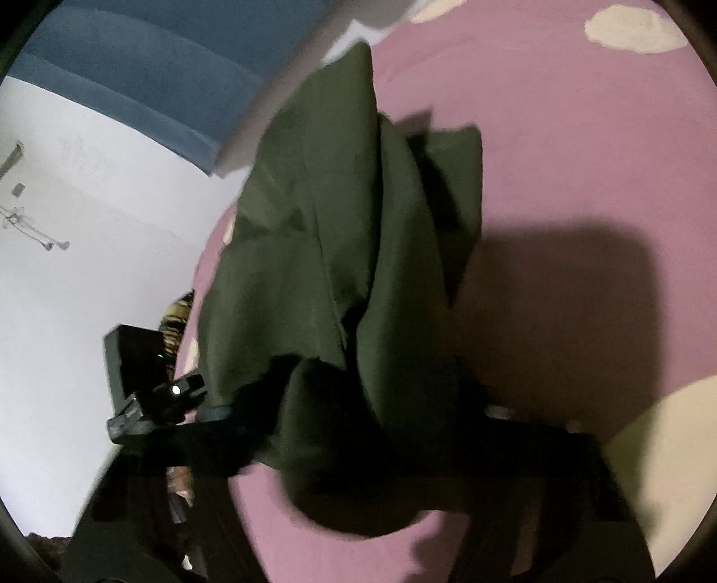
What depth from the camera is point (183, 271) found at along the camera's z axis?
1.18 metres

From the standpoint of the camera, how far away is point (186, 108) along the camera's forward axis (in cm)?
51.5

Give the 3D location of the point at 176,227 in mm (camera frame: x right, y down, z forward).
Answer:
(-923, -315, 1150)

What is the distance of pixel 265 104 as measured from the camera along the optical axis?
61.9 cm

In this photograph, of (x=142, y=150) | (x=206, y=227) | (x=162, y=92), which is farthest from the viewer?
(x=206, y=227)

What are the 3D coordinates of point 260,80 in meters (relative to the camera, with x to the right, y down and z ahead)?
(-0.234, -0.491, 0.480)

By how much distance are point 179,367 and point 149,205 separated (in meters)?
0.87

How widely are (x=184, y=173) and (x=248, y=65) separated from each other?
1.951 feet

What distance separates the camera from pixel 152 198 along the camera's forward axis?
965mm

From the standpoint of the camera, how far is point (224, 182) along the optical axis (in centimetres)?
89.9

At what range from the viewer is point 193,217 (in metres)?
1.08

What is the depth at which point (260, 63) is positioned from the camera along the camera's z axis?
43.6cm

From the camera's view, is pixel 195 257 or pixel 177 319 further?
pixel 195 257

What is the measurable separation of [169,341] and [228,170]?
2.071 feet

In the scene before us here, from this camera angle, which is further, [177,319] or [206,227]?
[206,227]

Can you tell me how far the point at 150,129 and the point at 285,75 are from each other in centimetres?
47.8

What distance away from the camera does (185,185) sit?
2.964 feet

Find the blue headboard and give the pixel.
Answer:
(135, 76)
